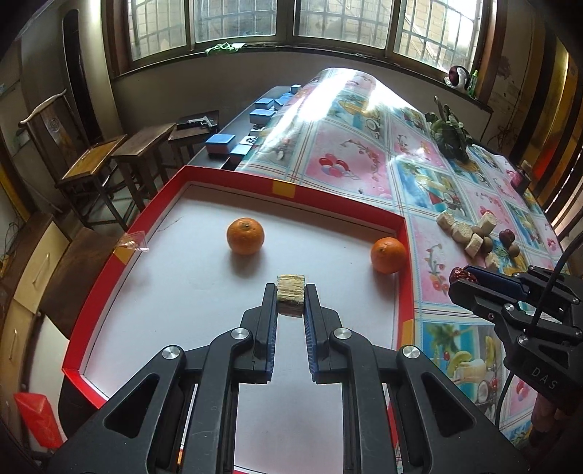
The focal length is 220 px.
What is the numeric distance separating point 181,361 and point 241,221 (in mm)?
140

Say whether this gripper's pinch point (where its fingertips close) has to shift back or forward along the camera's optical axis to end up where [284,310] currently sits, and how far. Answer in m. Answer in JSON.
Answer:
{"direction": "back", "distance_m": 0.021}

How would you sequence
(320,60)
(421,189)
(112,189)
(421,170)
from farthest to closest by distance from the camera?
(112,189) → (320,60) → (421,170) → (421,189)

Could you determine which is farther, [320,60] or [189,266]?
[320,60]

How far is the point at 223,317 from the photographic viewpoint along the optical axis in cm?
16.6

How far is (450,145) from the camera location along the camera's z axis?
391 mm

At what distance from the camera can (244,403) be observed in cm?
12.7

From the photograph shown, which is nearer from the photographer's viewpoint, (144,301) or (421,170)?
(144,301)

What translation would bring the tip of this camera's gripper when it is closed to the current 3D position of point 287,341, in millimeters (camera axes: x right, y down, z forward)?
(-1, 44, 29)

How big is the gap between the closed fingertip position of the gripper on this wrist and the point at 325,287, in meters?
0.069

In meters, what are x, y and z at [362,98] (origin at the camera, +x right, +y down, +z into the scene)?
(0.157, -0.297, 0.395)

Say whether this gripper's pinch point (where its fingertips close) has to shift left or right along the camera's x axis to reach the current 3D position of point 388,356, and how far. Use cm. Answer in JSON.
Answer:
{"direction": "right", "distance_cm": 3.7}

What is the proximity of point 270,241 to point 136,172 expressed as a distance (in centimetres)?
142.3

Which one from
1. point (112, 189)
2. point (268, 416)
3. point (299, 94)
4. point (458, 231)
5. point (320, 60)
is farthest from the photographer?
point (112, 189)

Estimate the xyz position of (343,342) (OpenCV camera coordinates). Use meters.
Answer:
(0.020, 0.038, 0.074)

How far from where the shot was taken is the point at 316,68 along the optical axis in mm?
979

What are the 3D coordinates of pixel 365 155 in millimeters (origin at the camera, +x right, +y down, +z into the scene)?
(123, -134, 330)

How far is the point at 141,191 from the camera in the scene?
118.5cm

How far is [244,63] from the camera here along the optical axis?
0.995 m

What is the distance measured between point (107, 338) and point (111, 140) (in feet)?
4.838

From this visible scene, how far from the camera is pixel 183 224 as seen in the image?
220 millimetres

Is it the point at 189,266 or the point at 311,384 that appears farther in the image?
the point at 189,266

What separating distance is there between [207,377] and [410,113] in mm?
652

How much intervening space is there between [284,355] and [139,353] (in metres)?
0.121

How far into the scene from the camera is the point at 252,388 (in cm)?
13.4

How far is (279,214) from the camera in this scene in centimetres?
24.0

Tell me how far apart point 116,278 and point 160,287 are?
0.048m
